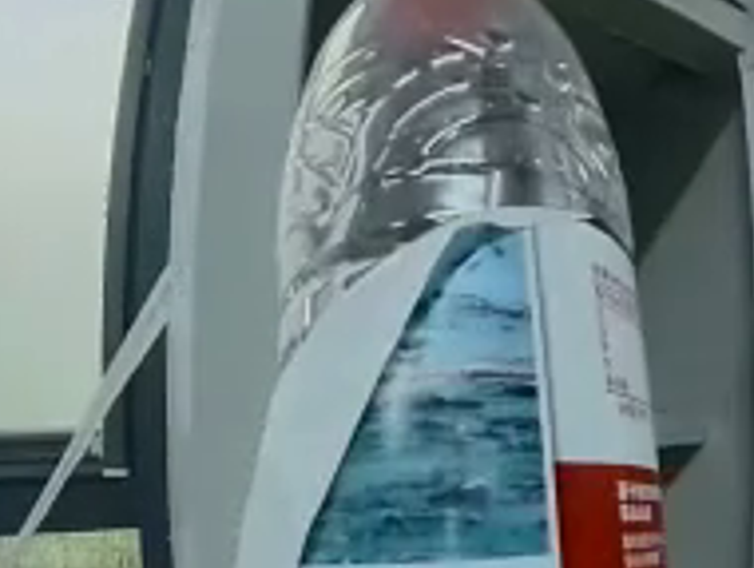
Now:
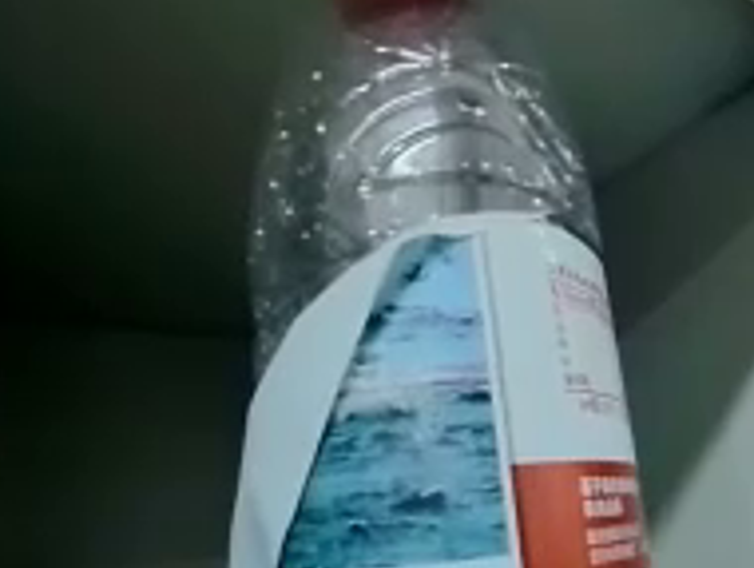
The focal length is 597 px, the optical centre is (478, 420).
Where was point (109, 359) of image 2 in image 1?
hidden
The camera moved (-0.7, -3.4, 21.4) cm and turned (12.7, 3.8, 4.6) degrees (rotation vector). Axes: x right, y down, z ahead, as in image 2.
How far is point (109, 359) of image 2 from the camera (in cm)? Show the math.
In image 1: hidden, so can't triangulate
Depth ~ 35.3 cm
